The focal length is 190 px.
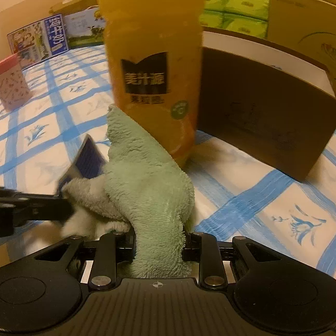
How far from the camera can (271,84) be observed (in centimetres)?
16.3

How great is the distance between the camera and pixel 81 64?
53.6 cm

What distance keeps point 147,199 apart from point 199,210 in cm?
9.0

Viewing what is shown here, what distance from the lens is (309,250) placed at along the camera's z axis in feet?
0.477

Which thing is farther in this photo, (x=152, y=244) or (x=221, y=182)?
(x=221, y=182)

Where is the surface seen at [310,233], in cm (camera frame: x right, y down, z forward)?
(15.5, 6.7, 15.8)

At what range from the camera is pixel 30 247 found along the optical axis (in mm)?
151

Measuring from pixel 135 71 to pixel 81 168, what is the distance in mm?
101

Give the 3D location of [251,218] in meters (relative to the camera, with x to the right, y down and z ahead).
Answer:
(0.084, 0.049, 0.177)

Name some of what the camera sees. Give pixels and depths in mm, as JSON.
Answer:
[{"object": "fluffy pale-green cloth", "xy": [147, 181], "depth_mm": 121}]

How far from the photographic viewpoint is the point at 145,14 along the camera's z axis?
0.338 feet

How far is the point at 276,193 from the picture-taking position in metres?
0.196

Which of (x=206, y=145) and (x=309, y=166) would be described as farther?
(x=206, y=145)

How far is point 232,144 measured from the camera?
9.80 inches

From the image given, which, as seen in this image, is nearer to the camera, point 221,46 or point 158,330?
point 158,330

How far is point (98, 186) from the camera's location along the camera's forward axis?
0.143 m

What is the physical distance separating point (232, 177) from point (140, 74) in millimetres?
148

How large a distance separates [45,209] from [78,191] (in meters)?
0.032
